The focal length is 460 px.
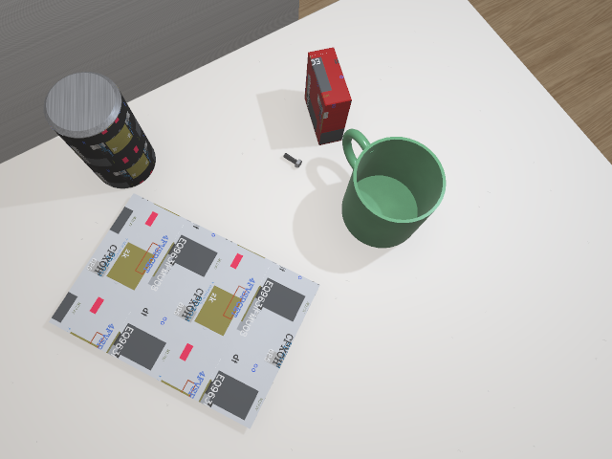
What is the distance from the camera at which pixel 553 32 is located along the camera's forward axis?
1.667m

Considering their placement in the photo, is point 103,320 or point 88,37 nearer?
point 103,320

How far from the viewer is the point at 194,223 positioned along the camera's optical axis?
1.592ft

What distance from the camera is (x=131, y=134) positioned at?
1.417 feet

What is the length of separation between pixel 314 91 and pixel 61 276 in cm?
32.5

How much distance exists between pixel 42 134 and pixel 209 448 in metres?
0.822

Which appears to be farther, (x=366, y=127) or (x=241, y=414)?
(x=366, y=127)

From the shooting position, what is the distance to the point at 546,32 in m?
1.664

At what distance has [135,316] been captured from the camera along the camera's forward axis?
17.82 inches

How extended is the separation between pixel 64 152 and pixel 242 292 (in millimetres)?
258

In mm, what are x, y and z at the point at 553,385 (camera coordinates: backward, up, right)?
(-462, -158, 250)

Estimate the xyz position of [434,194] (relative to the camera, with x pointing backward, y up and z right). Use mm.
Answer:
(-448, 34, 126)

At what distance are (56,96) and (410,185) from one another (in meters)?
0.355

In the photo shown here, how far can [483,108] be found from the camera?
1.820ft

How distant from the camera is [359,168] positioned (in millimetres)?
464

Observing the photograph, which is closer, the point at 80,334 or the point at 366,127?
the point at 80,334

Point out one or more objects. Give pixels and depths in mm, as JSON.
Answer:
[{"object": "can", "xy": [100, 128], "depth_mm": 391}, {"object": "book", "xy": [187, 308], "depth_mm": 458}, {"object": "box", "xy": [326, 96], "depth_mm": 452}, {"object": "mug", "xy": [390, 188], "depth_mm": 513}]

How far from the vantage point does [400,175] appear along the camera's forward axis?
0.504 metres
